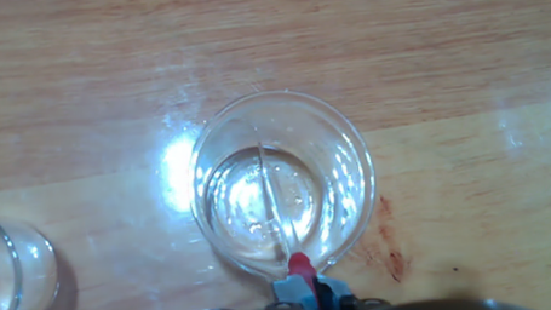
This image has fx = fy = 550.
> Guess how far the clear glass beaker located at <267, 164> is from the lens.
Approximately 325 mm
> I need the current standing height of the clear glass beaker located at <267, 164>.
Approximately 26 mm
